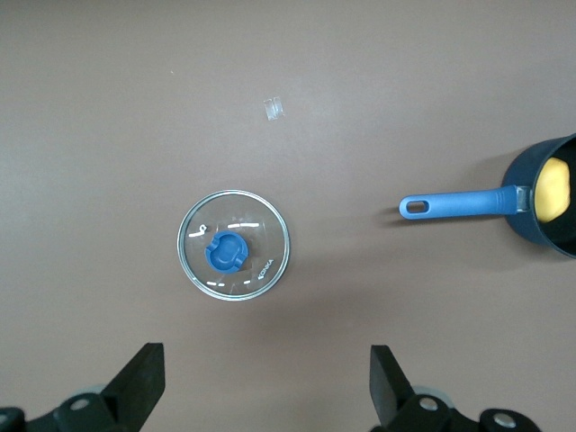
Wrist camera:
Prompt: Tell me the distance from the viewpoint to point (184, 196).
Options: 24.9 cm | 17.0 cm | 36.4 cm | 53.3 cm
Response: 53.3 cm

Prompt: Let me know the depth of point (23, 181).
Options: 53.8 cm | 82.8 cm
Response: 53.8 cm

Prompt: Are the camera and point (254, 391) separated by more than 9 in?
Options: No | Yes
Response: Yes

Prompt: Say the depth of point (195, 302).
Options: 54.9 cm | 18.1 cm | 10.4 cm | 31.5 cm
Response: 54.9 cm

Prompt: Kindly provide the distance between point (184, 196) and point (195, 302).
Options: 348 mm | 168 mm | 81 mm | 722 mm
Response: 168 mm

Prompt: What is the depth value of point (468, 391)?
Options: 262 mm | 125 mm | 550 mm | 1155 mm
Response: 550 mm

